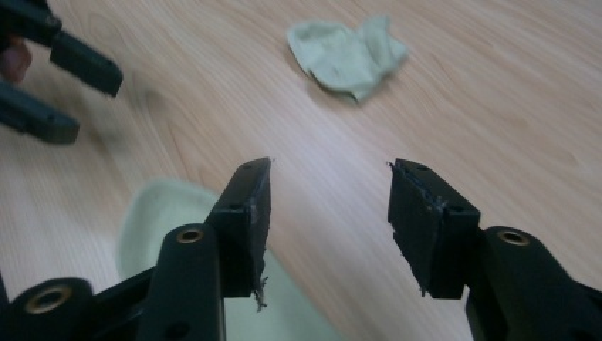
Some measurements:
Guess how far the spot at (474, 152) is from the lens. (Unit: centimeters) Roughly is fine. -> 23
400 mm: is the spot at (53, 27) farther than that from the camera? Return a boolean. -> false
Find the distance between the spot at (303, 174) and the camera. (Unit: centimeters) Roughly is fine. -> 22
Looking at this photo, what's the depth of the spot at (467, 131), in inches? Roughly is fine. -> 9
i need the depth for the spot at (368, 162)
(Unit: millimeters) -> 222
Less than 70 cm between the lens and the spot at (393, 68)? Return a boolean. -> true
